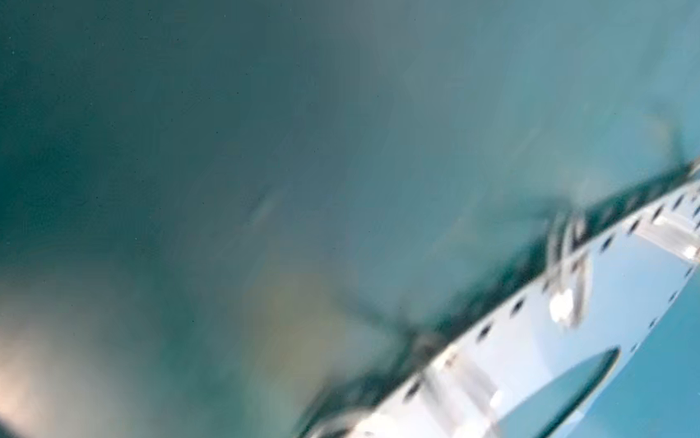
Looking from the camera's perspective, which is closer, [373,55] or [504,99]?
[373,55]

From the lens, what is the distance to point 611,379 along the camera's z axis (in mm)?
216

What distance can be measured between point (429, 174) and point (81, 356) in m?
0.056

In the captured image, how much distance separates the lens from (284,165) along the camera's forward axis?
0.225ft

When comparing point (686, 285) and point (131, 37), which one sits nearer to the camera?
point (131, 37)

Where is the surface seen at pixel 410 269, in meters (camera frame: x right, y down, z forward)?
(0.010, 0.009, 0.097)

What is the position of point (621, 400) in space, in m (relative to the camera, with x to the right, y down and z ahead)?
(0.108, 0.071, 0.241)

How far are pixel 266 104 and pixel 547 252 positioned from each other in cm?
8.4

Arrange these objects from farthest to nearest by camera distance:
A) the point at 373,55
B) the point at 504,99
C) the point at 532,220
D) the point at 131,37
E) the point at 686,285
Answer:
the point at 686,285, the point at 532,220, the point at 504,99, the point at 373,55, the point at 131,37

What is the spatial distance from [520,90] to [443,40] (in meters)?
0.021

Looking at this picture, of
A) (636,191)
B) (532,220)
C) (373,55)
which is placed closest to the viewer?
(373,55)

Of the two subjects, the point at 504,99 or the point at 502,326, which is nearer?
the point at 504,99

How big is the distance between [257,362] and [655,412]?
282 mm

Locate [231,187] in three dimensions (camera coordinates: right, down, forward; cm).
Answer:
(-1.4, -0.3, 6.5)

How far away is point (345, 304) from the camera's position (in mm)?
90

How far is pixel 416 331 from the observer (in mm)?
108

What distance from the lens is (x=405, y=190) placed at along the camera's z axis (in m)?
0.086

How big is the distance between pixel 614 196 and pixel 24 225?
12.3 cm

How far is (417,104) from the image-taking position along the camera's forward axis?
0.079m

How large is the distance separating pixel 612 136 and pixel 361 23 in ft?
0.237

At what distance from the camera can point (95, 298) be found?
58mm

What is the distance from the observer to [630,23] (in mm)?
104

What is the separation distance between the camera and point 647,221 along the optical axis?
151 mm
